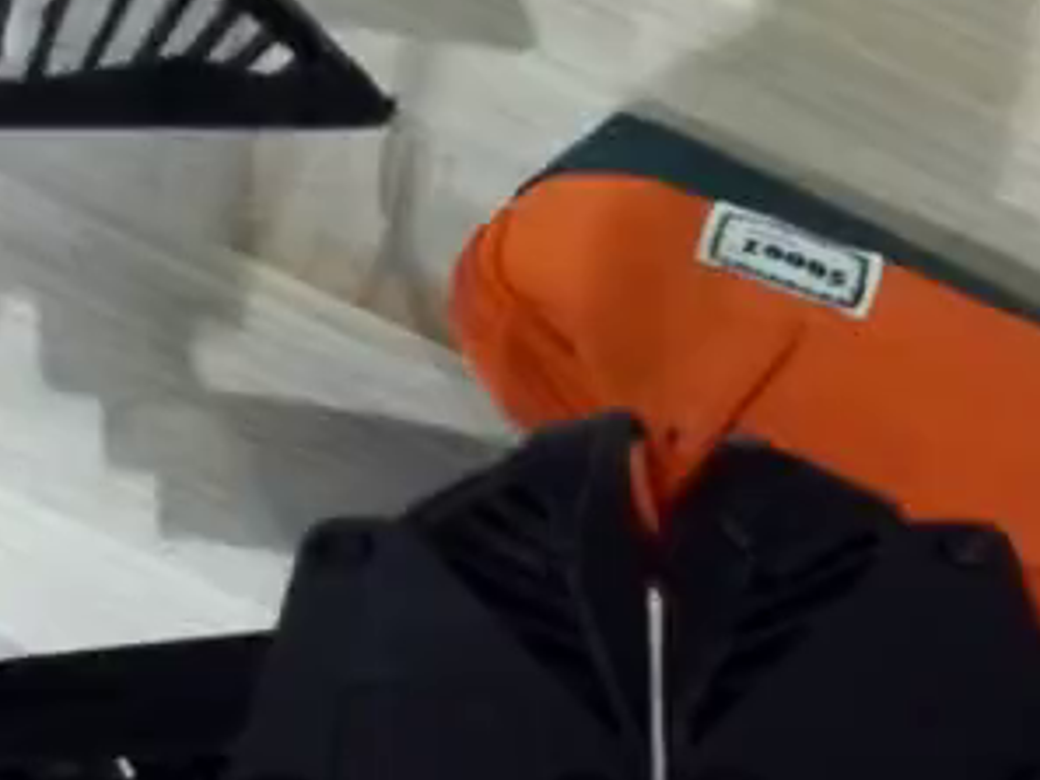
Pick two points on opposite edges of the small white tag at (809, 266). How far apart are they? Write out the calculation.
True size: about 3.3 cm
Edge pixels: (704, 229), (875, 289)
Size in pixels = sqrt((875 - 704)^2 + (289 - 229)^2) = 181 px
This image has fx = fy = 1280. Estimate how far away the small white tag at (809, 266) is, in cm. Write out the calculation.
Depth = focal length * true size / size in pixels = 1280 * 3.3 / 181 = 23.3 cm
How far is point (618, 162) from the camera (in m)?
0.291
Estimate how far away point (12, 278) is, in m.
0.329
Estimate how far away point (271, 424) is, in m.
0.335
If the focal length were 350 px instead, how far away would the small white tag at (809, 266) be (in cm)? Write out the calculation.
Depth = focal length * true size / size in pixels = 350 * 3.3 / 181 = 6.4 cm
